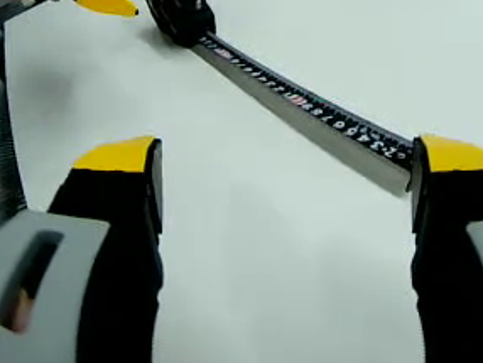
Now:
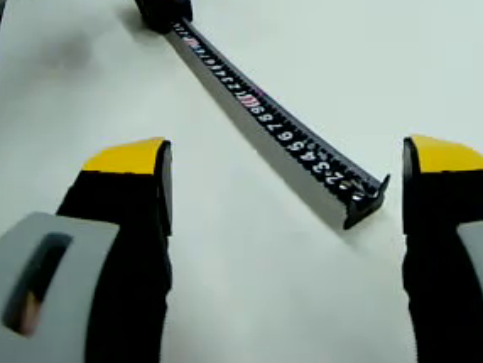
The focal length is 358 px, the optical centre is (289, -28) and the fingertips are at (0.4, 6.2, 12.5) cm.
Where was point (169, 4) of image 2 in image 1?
[191, 19]
